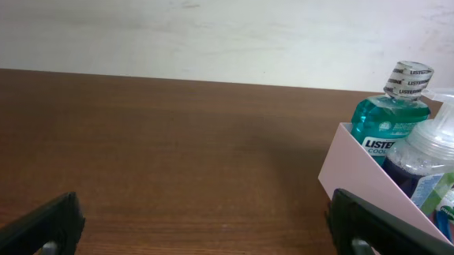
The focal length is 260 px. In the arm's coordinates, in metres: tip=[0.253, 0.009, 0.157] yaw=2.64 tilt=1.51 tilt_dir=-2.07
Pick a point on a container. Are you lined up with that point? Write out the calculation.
Container: pixel (365, 174)
Going straight down, the gripper lands: below the image
Error right in the image ~ 0.179 m
Error up in the image ~ 0.142 m
Image right, in the arm's axes = (cos(yaw), sin(yaw)) = (cos(2.64), sin(2.64)) = (-0.877, 0.481)
Image up, in the arm's axes = (-sin(yaw), cos(yaw)) = (-0.481, -0.877)
Move = error right * image right + error up * image up = 0.179 * (-0.877, 0.481) + 0.142 * (-0.481, -0.877) = (-0.225, -0.038) m
Goal = tip + move = (0.253, 0.009) + (-0.225, -0.038) = (0.028, -0.029) m
Distance to move = sqrt((-0.225)**2 + (-0.038)**2) = 0.228 m
Lined up (within 0.02 m)? 0.228 >= 0.02, so no
